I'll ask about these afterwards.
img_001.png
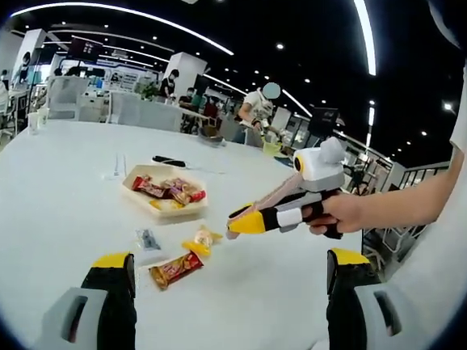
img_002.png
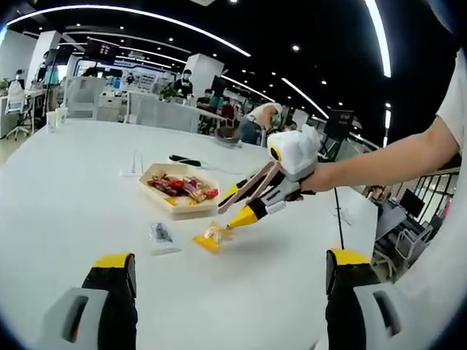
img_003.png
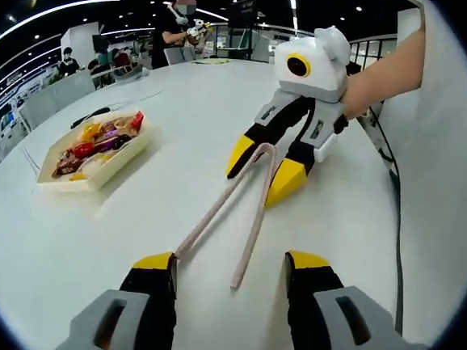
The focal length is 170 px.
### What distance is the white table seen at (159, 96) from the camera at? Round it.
41 centimetres

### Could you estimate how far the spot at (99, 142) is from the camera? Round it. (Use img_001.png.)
49 centimetres

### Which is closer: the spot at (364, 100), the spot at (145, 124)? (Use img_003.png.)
the spot at (364, 100)

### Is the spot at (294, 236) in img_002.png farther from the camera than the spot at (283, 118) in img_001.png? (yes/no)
no

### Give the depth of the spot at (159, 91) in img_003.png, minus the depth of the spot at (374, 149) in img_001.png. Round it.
-401 centimetres

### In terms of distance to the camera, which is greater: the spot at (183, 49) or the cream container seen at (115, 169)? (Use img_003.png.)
the spot at (183, 49)

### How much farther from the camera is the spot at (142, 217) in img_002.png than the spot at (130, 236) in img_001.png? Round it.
6 centimetres

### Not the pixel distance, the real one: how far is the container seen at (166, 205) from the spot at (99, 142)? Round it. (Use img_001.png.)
45 centimetres

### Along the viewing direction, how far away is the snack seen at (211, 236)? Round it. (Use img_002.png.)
30 centimetres

